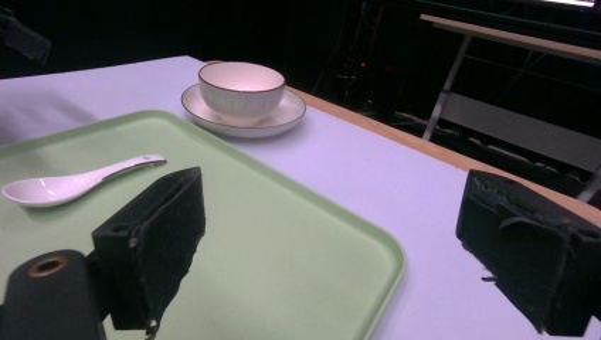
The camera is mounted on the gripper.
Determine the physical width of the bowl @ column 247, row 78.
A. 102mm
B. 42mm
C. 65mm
A
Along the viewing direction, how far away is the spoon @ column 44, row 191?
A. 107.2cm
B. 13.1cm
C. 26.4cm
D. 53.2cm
C
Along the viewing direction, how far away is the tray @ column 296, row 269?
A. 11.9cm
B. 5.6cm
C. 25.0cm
C
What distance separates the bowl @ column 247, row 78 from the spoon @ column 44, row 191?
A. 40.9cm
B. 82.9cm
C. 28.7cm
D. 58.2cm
C
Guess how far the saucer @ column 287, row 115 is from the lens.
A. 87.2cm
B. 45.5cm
B
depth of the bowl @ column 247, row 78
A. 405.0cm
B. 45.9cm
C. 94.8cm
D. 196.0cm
B
